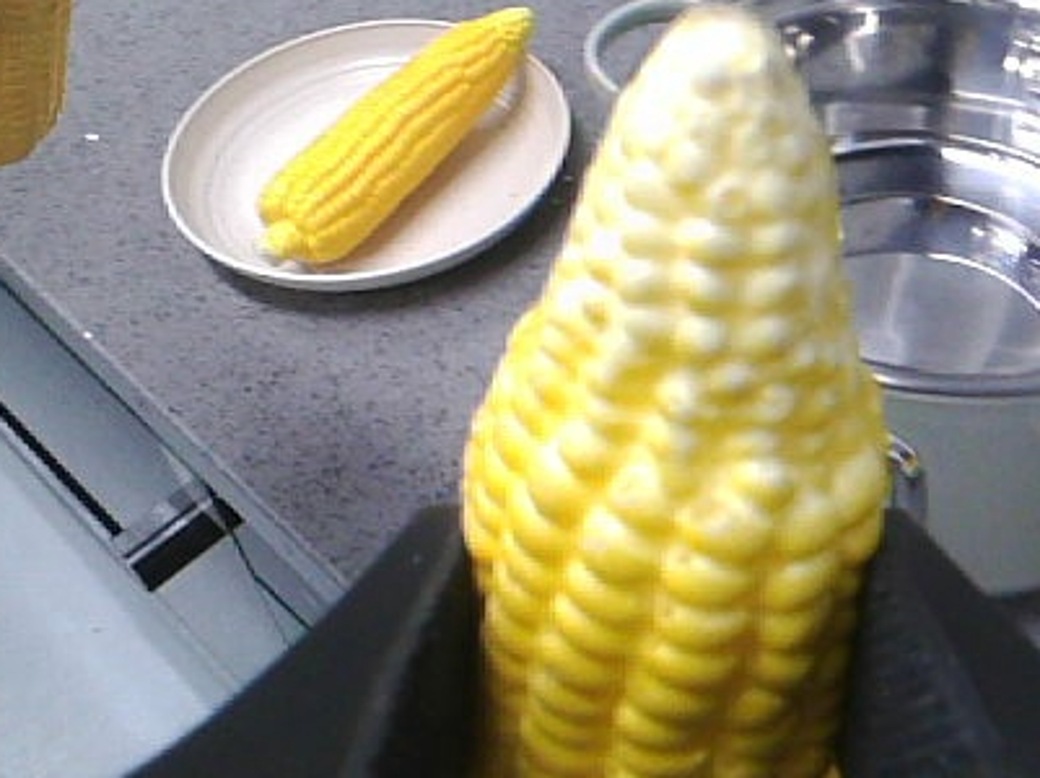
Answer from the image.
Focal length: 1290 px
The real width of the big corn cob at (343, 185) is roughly 4.7 centimeters.
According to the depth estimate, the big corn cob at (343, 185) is 58.9 centimeters from the camera.
